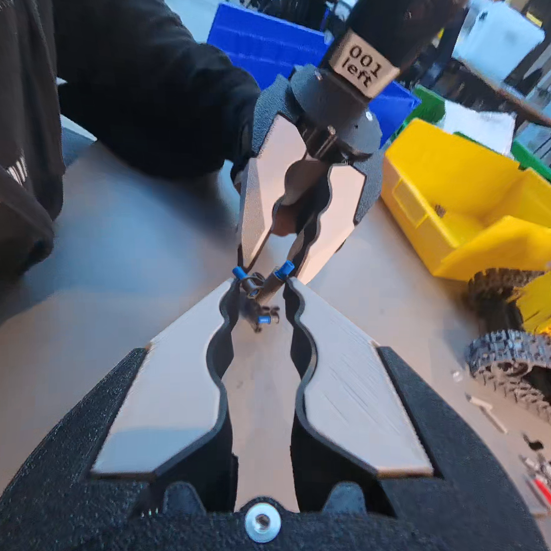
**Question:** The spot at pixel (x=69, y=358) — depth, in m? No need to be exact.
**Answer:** 0.18 metres

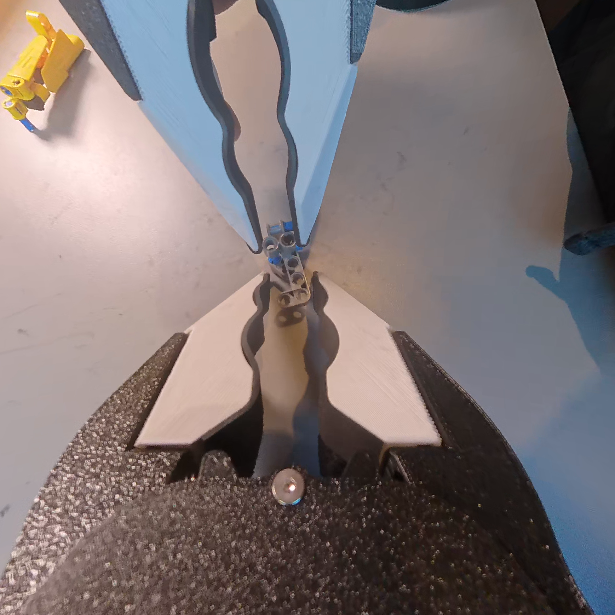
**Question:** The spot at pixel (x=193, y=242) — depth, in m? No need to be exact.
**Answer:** 0.16 metres

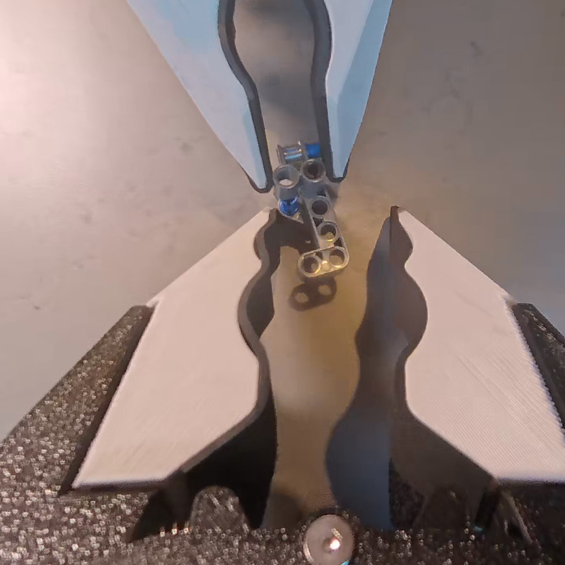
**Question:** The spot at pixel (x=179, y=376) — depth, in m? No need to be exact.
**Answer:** 0.08 metres

